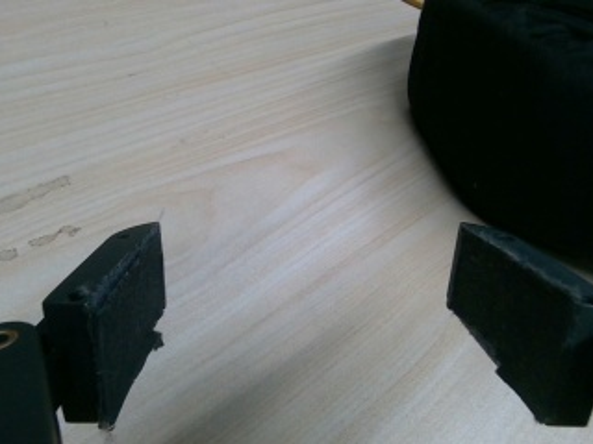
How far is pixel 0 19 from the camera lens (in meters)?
0.23

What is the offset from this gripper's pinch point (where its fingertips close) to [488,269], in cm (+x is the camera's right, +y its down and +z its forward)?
(3.8, 0.3, -2.5)

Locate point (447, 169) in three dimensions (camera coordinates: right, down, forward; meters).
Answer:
(0.081, -0.029, 0.222)

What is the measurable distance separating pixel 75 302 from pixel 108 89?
0.18 metres

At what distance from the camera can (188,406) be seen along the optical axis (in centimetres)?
13.2

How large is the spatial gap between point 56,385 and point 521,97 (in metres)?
0.20

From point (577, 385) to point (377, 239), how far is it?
0.394ft

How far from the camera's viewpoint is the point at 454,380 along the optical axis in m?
0.16

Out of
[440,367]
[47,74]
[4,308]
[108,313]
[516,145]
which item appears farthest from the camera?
[47,74]

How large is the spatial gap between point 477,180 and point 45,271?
0.20 m

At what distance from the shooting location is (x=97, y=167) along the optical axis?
181 millimetres

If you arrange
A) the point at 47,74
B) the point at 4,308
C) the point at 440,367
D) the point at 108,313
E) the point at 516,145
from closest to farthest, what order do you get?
the point at 108,313, the point at 4,308, the point at 440,367, the point at 516,145, the point at 47,74

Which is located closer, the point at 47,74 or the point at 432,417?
the point at 432,417

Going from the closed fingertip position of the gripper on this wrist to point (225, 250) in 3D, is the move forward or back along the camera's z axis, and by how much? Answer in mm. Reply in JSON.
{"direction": "forward", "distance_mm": 55}

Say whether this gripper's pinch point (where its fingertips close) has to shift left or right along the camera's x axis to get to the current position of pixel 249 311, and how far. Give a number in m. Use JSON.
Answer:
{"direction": "left", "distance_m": 0.021}

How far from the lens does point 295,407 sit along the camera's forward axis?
139mm

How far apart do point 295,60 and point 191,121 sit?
0.09m

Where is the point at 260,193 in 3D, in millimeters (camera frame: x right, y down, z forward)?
(-17, -14, 191)

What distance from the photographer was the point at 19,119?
18.7 centimetres

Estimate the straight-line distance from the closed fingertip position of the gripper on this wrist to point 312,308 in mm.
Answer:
56

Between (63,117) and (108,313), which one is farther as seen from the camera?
(63,117)

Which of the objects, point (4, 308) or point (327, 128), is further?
point (327, 128)

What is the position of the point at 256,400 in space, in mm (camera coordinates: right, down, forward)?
(-14, 62, 138)

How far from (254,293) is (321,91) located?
142mm

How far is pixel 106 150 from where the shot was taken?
18.7cm

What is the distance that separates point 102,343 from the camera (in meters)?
0.07

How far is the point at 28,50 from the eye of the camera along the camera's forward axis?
21.6cm
